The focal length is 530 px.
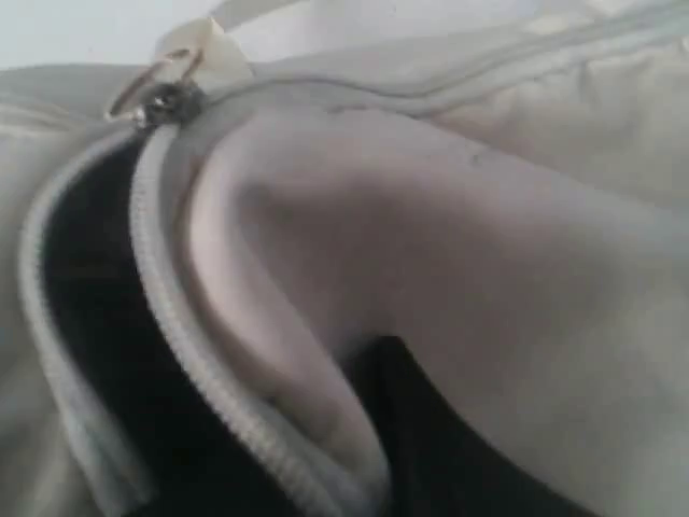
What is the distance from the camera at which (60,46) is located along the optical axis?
0.25 m

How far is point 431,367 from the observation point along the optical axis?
157 millimetres

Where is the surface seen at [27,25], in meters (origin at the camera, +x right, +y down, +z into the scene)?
(-0.150, -0.099, 0.254)

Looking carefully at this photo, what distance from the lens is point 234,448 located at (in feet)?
0.24

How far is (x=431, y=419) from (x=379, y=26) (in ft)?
0.83

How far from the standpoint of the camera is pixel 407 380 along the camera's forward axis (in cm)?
9.5

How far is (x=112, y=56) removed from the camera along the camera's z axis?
0.26m

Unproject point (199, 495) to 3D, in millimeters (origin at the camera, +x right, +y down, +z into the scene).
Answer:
(-17, 31, 63)

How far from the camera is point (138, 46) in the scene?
26.1 centimetres

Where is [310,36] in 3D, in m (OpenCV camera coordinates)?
(-0.017, -0.105, 0.282)

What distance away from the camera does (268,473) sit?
0.07 meters

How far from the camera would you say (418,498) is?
63 mm

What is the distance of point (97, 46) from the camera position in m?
0.26
